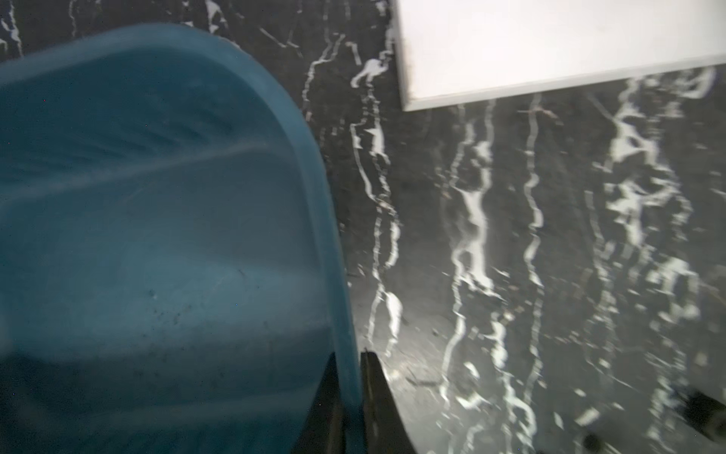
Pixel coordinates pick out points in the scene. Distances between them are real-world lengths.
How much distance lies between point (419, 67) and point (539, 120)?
0.08m

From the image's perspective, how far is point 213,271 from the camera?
136 mm

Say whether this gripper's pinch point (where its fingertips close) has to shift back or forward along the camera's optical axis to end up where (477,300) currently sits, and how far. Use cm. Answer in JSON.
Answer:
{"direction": "forward", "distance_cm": 6.6}

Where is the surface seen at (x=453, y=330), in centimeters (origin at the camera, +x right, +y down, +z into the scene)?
(6.2, 6.6, 16.2)

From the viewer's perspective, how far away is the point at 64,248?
5.47 inches

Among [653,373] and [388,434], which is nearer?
[388,434]

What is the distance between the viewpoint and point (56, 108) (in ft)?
0.28

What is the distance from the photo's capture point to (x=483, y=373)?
166mm

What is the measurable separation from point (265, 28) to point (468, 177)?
0.477 ft

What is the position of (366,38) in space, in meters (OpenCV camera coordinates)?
(0.007, -0.099, 0.149)

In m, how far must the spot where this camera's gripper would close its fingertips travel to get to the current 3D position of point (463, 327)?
0.10

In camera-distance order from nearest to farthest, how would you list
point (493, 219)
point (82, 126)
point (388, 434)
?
point (388, 434)
point (82, 126)
point (493, 219)

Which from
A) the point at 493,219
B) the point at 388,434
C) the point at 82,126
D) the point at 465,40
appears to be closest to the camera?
the point at 388,434

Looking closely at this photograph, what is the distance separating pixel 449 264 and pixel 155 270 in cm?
16.9

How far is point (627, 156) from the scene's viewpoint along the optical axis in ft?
0.51

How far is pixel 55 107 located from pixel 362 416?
133mm

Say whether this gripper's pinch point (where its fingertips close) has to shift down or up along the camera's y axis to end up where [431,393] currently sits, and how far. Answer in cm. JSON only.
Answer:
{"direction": "down", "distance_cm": 5.6}

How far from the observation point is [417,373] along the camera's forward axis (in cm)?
16.6

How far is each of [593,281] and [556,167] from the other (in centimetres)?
7.3

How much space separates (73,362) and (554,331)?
28.8 centimetres

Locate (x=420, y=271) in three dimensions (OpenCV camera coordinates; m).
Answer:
(0.040, 0.030, 0.159)

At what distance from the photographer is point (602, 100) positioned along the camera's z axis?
0.15 metres

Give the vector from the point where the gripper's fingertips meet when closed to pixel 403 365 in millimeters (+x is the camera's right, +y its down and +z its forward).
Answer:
(31, 38, 70)

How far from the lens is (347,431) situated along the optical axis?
0.07m

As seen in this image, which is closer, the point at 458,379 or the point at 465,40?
the point at 465,40

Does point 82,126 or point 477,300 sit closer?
point 82,126

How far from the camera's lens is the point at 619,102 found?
0.15m
